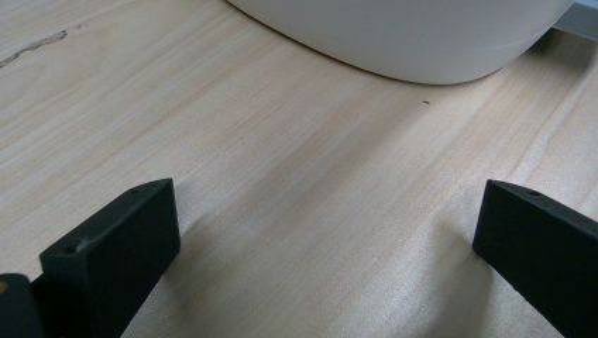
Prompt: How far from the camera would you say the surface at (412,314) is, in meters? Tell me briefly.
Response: The range from the camera to the surface at (412,314) is 0.089 m.

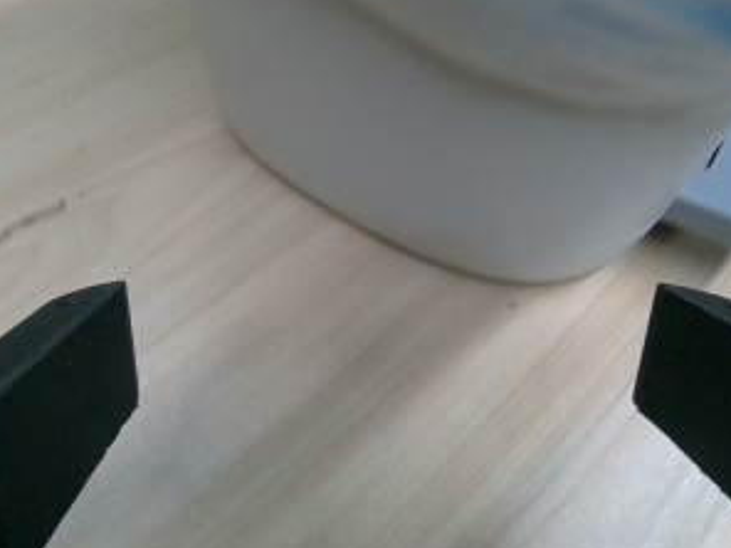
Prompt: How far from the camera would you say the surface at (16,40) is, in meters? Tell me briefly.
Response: The range from the camera to the surface at (16,40) is 0.256 m.

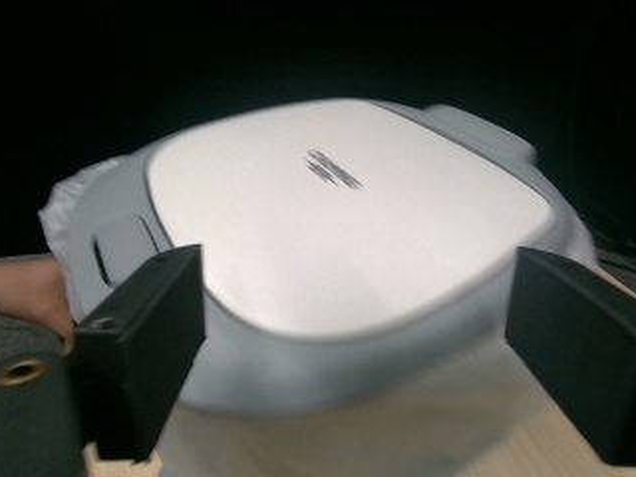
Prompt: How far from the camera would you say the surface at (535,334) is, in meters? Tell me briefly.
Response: The range from the camera to the surface at (535,334) is 0.092 m.

